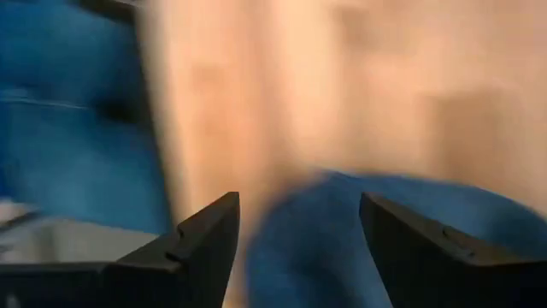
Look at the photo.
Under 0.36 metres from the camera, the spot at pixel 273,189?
Yes.
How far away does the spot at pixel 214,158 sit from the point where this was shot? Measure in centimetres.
20.1
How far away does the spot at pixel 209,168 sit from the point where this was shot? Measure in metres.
0.203
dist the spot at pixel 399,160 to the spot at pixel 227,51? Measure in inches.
5.2
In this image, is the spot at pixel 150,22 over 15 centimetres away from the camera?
Yes.
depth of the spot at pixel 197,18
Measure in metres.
0.193
